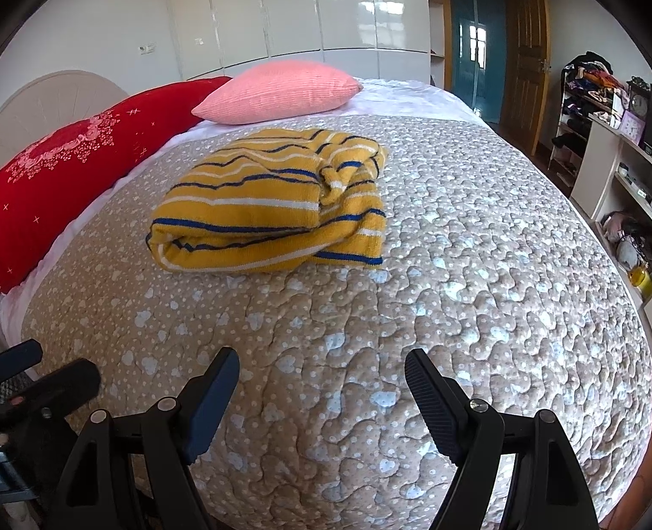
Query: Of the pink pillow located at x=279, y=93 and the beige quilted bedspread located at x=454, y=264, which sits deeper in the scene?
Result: pink pillow
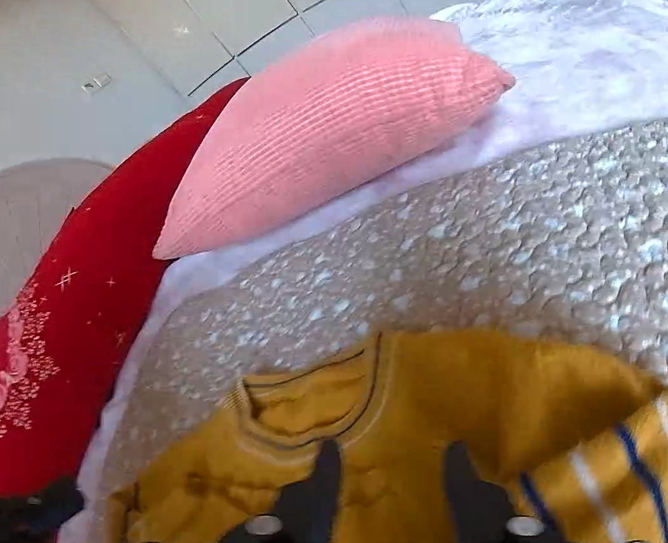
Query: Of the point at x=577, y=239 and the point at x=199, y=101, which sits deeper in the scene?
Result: point at x=199, y=101
